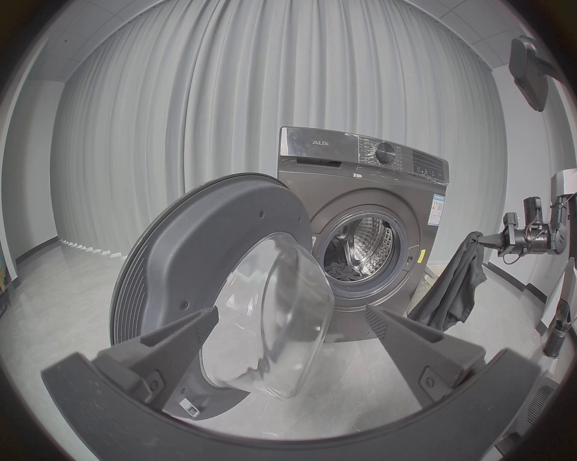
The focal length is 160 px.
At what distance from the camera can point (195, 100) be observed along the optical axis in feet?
2.341

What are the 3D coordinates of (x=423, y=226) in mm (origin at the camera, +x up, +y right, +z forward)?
(9, 473, 441)

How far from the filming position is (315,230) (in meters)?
0.468

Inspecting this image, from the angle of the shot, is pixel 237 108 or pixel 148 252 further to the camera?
pixel 237 108

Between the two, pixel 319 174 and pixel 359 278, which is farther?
pixel 359 278

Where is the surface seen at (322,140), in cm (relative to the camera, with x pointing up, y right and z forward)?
(23.8, 9.2, 37.8)

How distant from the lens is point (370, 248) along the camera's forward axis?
2.497 feet

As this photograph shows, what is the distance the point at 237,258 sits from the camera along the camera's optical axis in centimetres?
16.8

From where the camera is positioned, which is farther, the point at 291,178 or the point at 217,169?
the point at 217,169

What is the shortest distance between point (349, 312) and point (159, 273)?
64.4cm

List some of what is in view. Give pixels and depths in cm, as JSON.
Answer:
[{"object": "round door", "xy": [210, 259], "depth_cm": 13.4}]

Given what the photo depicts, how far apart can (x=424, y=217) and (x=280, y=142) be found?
0.528 metres

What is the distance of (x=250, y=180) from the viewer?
188 millimetres

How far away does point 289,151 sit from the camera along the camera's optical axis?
38.3 centimetres

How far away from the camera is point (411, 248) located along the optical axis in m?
0.474

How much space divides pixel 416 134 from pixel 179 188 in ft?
5.543

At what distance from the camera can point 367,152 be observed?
378 millimetres

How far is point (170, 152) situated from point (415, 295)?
1.757 m
